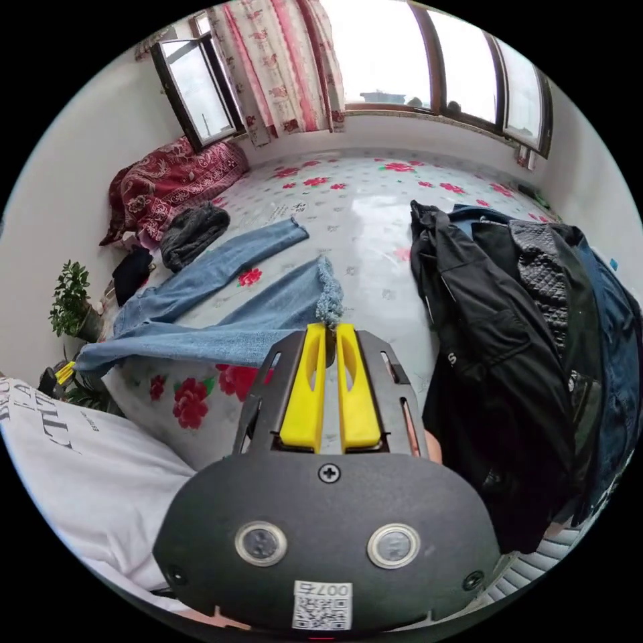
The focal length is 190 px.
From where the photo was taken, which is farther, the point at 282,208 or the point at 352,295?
the point at 282,208

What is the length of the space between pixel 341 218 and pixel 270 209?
452 mm

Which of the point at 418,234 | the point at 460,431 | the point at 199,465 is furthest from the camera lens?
the point at 418,234

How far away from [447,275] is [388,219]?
46.4 centimetres

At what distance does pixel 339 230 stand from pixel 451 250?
17.84 inches

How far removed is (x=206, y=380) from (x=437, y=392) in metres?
0.620

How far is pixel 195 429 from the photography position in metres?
0.426

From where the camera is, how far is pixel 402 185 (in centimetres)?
88.5

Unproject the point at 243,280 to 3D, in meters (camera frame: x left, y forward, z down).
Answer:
(0.303, 0.664, -0.183)

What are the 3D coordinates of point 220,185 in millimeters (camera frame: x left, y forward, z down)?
(976, 1318, -1347)

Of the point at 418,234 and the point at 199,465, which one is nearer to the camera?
the point at 199,465

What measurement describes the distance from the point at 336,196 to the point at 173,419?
122.9 cm

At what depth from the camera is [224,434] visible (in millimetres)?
410

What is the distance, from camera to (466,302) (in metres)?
0.330

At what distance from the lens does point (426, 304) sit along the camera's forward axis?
490 millimetres

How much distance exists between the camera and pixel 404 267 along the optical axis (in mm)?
569

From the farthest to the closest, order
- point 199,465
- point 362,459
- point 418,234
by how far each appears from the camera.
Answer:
1. point 418,234
2. point 199,465
3. point 362,459

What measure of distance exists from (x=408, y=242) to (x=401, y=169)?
3.287 ft

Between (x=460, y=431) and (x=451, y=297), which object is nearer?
(x=460, y=431)

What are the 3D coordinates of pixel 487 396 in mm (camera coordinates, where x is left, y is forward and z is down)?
(-275, 232, 113)

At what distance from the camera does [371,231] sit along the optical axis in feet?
2.244

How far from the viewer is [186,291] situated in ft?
2.280

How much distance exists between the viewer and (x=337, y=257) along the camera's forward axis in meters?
0.635
